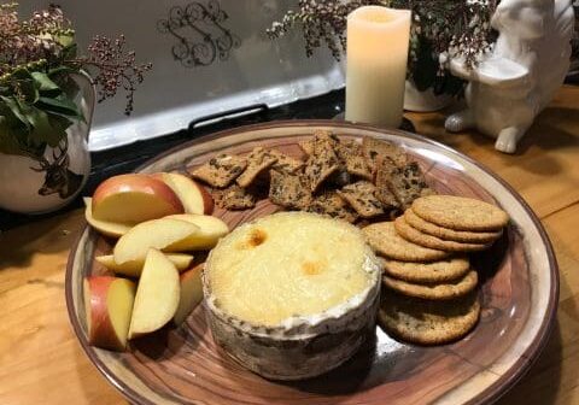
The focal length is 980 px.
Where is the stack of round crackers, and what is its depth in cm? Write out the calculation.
Position in the image: (433, 266)
Endpoints: (410, 341), (456, 197)
Apparent size = √((456 - 410)² + (341 - 197)²) = 151 px
True size ≈ 11.2 cm
Distance from the camera = focal length · true size / apparent size = 980 · 11.2 / 151 = 72.7 cm
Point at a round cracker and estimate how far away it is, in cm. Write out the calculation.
Position in the image: (428, 318)
Endpoints: (378, 318), (478, 318)
Apparent size = 478 - 378 = 100 px
True size ≈ 7.3 cm
Distance from the camera = focal length · true size / apparent size = 980 · 7.3 / 100 = 71.5 cm
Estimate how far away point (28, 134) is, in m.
0.798
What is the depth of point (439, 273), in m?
0.713
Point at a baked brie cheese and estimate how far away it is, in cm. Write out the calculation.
Position in the image: (292, 294)
Endpoints: (206, 311), (379, 275)
Apparent size = √((379 - 206)² + (311 - 275)²) = 177 px
True size ≈ 12.2 cm
Distance from the camera = focal length · true size / apparent size = 980 · 12.2 / 177 = 67.5 cm
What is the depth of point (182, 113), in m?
1.024
